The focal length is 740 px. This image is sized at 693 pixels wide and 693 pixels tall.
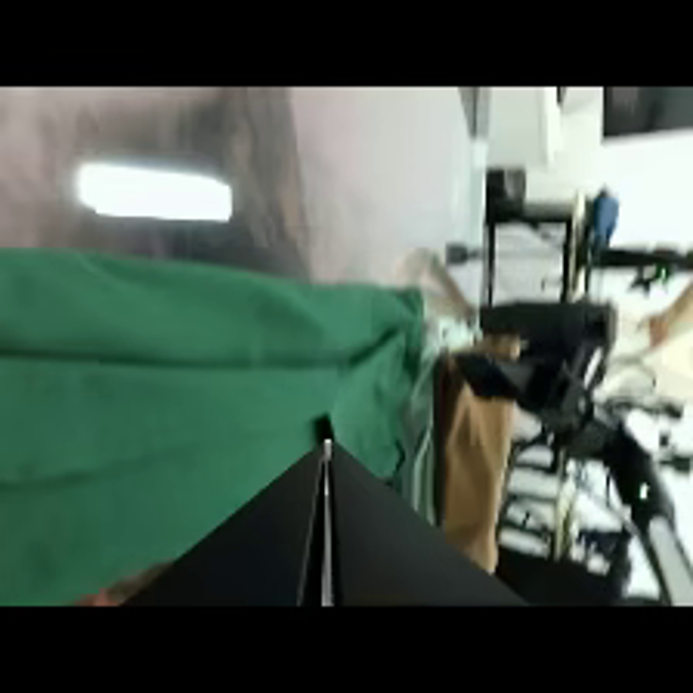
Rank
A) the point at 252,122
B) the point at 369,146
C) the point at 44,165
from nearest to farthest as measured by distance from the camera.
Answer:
the point at 44,165
the point at 252,122
the point at 369,146

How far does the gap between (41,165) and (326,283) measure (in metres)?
0.353

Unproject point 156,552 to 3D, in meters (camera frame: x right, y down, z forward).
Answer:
(-0.098, 0.115, 0.438)

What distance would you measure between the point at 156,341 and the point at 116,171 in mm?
100

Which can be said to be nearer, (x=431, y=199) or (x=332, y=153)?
(x=332, y=153)

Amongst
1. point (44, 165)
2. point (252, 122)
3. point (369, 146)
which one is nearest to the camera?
point (44, 165)

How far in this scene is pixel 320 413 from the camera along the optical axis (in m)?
0.603

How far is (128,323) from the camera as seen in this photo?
0.407 metres

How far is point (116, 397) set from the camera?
0.398 meters

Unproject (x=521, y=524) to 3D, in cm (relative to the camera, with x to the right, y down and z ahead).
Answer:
(78.9, 66.2, 295.8)

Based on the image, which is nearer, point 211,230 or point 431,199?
point 211,230

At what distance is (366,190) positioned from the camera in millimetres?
776

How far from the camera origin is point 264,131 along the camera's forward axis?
56.2cm

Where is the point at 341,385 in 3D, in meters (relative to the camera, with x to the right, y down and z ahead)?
(0.016, 0.023, 0.634)

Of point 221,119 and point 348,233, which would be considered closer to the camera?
point 221,119

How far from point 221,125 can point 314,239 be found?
0.180 meters

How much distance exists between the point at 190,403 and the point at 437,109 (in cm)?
66.3

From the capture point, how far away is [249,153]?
546 mm

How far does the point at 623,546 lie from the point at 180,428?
2.894 meters

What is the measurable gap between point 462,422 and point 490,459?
0.076 metres

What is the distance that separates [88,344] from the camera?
0.381m

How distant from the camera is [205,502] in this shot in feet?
1.578

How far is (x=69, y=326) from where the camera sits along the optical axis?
0.371 meters
